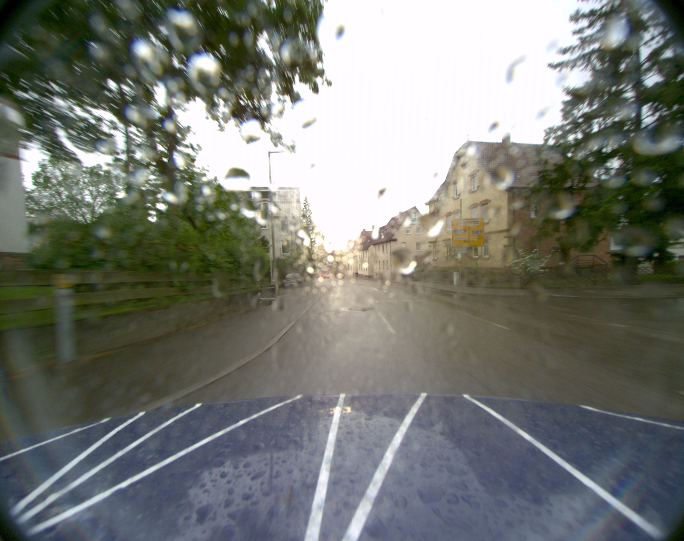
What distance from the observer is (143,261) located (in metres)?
5.65

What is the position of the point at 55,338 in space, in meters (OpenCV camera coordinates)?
(-4.27, 0.97, 3.56)

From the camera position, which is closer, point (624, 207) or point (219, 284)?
point (219, 284)

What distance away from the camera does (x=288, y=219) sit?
33637 mm

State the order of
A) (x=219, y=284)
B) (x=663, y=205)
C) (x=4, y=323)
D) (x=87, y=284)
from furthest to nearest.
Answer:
(x=663, y=205)
(x=219, y=284)
(x=87, y=284)
(x=4, y=323)

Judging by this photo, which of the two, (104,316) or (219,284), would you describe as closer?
(104,316)

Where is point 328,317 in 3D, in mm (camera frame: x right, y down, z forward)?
(-532, 1599, 8602)

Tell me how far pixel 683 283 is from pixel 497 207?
34.4 ft

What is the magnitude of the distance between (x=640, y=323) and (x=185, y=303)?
12472mm

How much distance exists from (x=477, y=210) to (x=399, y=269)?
20923 mm

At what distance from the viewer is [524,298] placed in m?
11.6

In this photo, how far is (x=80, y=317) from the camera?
484 cm

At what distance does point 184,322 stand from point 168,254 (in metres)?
1.78

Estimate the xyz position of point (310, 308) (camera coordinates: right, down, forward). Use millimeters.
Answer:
(-1487, 1560, 10752)

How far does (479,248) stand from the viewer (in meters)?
21.4

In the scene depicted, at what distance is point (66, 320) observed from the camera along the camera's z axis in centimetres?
467

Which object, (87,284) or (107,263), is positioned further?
(107,263)

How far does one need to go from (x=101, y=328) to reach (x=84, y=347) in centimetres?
35

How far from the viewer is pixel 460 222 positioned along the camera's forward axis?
17.9 meters

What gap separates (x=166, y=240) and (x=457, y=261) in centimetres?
2419

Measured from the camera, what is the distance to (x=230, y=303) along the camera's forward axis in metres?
8.57

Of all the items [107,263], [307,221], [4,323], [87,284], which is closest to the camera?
[4,323]

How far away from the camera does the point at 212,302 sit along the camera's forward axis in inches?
297
